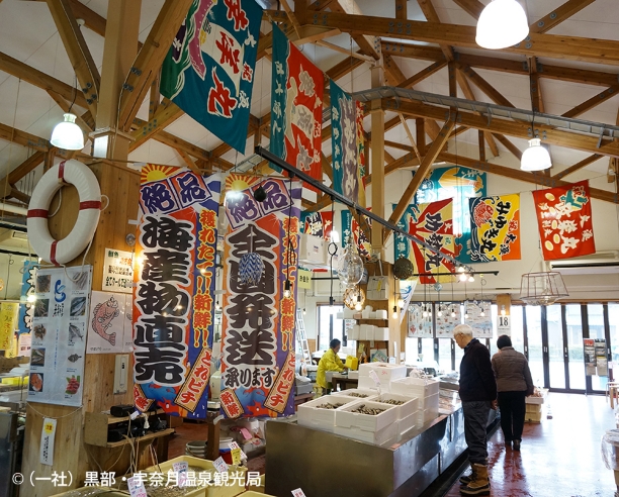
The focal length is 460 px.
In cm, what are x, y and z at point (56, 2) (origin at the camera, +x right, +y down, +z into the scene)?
(-221, -214, 398)

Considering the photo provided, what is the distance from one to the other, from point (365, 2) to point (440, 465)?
6933 mm

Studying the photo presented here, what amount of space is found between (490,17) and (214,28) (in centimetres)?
225

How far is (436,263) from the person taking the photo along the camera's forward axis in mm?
10680

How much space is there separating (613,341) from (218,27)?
14138 millimetres

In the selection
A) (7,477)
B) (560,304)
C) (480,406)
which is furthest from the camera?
(560,304)

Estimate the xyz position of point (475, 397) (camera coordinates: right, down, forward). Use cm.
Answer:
(184, 165, 505)

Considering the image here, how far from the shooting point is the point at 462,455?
6.34 metres

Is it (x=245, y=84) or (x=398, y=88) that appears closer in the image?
(x=245, y=84)

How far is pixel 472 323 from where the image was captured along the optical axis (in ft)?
47.4

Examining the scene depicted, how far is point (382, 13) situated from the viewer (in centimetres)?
771

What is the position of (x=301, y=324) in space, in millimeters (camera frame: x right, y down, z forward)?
(-265, 2668, 15961)

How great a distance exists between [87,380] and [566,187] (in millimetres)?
8509

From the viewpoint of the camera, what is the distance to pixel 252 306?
428cm

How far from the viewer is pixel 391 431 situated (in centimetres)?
402

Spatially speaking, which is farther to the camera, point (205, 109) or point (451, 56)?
point (451, 56)

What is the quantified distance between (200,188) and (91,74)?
1285 mm

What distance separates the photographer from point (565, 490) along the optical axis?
16.3 ft

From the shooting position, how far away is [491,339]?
14562 mm

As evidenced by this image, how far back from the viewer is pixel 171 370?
378 cm

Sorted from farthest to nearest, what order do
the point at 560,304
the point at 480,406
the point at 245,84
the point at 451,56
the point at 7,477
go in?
1. the point at 560,304
2. the point at 451,56
3. the point at 480,406
4. the point at 245,84
5. the point at 7,477

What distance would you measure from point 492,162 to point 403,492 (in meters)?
12.3

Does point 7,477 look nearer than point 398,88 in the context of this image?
Yes
